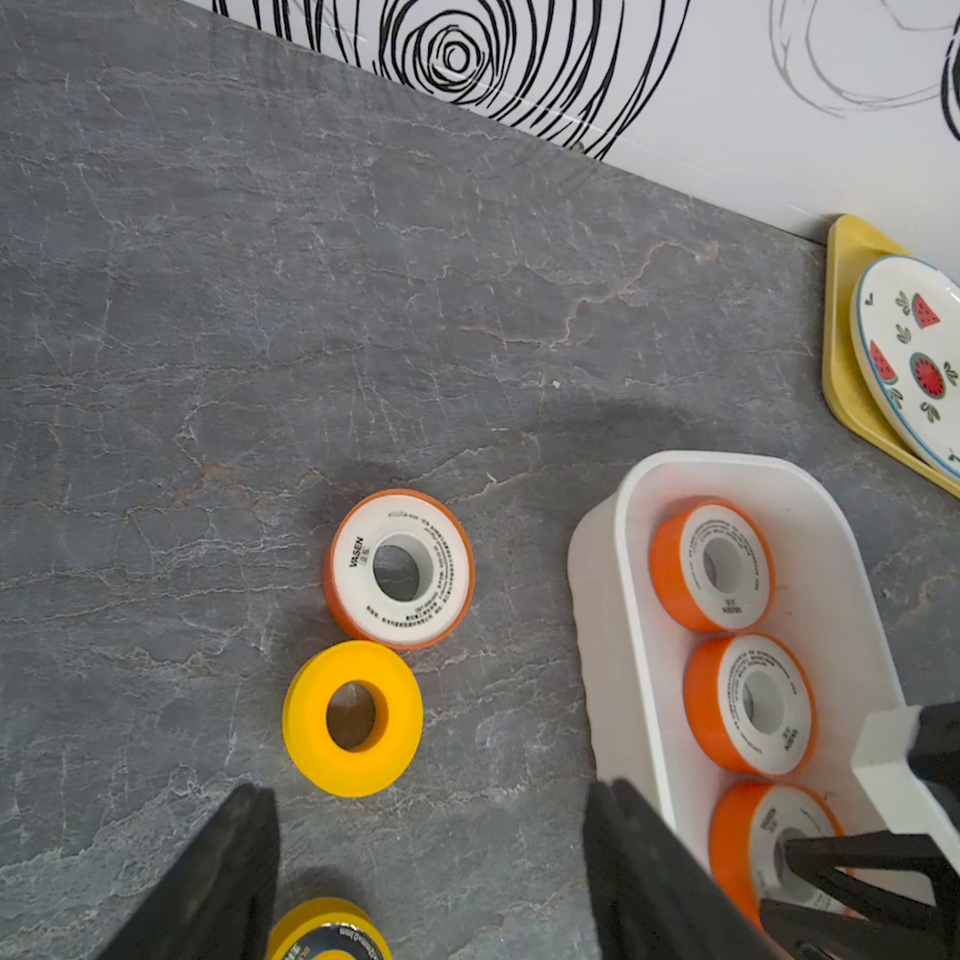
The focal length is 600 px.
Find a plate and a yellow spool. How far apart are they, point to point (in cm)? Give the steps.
Plate: at (943, 378), depth: about 52.0 cm
Yellow spool: at (361, 771), depth: about 24.6 cm
Gap in the image plane: about 51.2 cm
Depth gap = 52.0 - 24.6 = 27.4 cm
Straight-line distance = sqrt(gap in the image plane^2 + depth gap^2) = sqrt(51.2^2 + 27.4^2) = 58.1 cm
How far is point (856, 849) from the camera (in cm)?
26.4
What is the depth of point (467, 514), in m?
0.329
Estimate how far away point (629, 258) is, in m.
0.443
